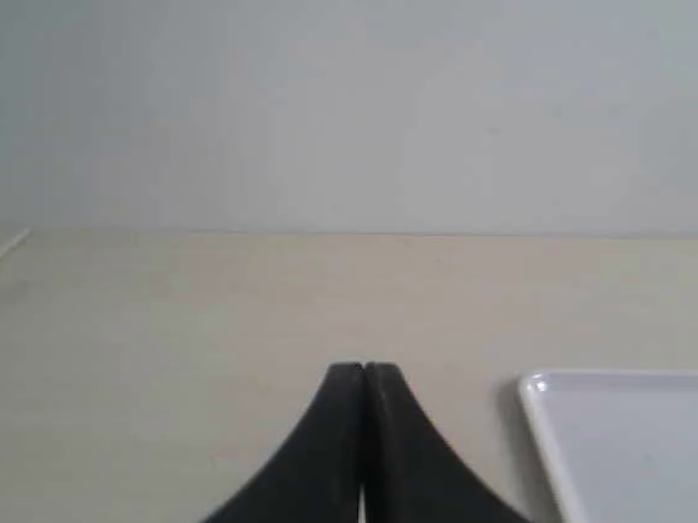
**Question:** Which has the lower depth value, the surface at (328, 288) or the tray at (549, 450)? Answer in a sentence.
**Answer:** Out of the surface at (328, 288) and the tray at (549, 450), closest to the camera is the tray at (549, 450).

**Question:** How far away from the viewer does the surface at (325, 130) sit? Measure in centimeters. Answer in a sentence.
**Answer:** From the viewpoint of this photo, the surface at (325, 130) is 59.9 cm away.

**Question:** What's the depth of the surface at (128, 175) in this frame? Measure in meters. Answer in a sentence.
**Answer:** The surface at (128, 175) has a depth from the camera of 0.640 m.

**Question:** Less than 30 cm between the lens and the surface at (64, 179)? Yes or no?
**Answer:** No.

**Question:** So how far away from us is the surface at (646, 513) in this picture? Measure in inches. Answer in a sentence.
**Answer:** Looking through the camera, the surface at (646, 513) is about 13.7 in away.

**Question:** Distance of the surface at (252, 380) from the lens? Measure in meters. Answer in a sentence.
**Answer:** The z-distance from the camera to the surface at (252, 380) is 0.451 m.

